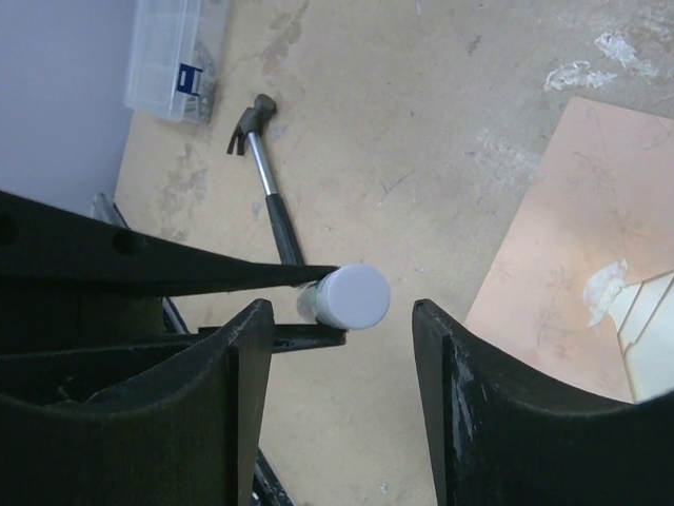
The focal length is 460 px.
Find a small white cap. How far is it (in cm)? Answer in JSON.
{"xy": [353, 290], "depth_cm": 13.8}
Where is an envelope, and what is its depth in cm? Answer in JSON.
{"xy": [656, 192], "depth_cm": 20.0}
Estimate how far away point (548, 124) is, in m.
0.237
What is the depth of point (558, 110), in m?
0.233
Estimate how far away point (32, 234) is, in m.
0.114
